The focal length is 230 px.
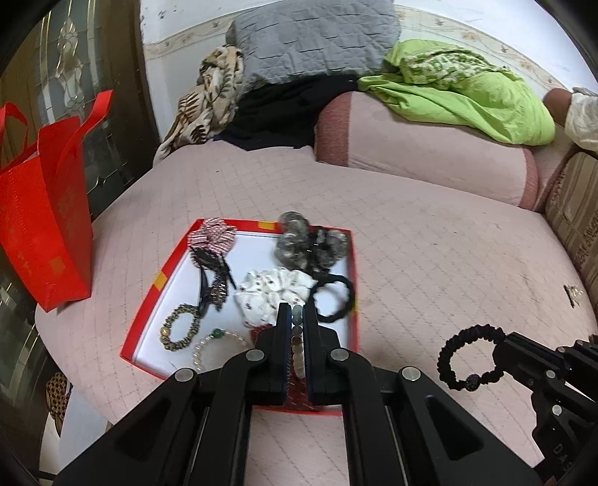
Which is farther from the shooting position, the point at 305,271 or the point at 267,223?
the point at 267,223

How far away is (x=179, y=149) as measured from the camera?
0.709 metres

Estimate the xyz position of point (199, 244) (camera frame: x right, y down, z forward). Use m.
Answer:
(-0.146, -0.008, 0.320)

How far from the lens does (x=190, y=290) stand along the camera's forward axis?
0.964 feet

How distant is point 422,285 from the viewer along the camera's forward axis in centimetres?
30.5

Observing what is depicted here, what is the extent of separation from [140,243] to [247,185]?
0.270 m

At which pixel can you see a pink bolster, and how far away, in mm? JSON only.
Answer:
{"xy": [429, 157], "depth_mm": 531}

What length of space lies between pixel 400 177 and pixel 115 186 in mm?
1138

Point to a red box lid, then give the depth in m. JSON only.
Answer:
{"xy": [146, 303], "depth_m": 0.249}

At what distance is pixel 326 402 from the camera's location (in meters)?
0.066

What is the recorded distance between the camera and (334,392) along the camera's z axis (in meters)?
0.066

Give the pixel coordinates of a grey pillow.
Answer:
(314, 40)

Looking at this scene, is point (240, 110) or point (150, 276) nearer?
point (150, 276)

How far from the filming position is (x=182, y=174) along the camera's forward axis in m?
0.575

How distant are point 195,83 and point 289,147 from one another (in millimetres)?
669

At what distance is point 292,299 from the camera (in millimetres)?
250

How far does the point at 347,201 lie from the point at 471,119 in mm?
469

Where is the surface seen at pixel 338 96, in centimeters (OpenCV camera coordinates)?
(12.3, -46.8, 57.9)

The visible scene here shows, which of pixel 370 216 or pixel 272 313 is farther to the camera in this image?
pixel 370 216

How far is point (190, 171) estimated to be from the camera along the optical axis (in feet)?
1.915

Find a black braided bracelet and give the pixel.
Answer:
(468, 356)

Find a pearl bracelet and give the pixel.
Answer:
[209,347]

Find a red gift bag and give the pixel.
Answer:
(40, 221)
